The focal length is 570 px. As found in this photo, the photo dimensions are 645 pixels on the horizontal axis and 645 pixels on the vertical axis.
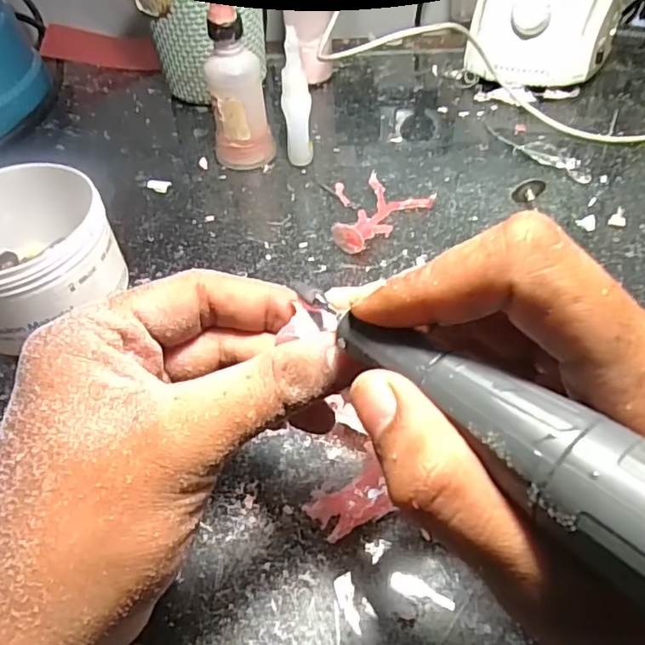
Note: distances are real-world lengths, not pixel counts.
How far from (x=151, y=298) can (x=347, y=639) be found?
0.141 m

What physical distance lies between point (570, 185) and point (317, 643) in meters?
0.317

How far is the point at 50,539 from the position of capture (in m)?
0.141

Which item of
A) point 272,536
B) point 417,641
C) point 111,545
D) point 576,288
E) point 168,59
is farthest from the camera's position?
point 168,59

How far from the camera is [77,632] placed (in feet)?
0.463

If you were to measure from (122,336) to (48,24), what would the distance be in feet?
1.671

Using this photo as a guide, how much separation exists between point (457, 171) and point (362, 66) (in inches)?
6.97

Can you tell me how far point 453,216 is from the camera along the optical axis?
365 millimetres

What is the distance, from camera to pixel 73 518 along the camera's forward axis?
0.142 metres

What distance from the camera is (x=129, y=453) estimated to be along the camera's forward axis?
14.7cm

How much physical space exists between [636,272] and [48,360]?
305mm

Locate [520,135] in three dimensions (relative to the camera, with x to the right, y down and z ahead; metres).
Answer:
(0.147, -0.138, 0.419)

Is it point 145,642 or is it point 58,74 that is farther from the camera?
point 58,74

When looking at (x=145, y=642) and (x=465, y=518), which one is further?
(x=145, y=642)

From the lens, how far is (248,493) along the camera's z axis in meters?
0.244

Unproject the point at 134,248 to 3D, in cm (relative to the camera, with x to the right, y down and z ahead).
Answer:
(-11.9, -4.7, 35.6)

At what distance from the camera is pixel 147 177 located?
0.410m

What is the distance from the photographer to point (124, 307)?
0.175 m

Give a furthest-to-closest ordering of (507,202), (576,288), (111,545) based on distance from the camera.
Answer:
(507,202)
(111,545)
(576,288)

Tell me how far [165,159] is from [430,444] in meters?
0.367

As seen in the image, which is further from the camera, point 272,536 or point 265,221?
point 265,221

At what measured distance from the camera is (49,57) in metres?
0.518

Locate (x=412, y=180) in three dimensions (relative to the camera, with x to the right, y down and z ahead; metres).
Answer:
(0.062, -0.098, 0.391)
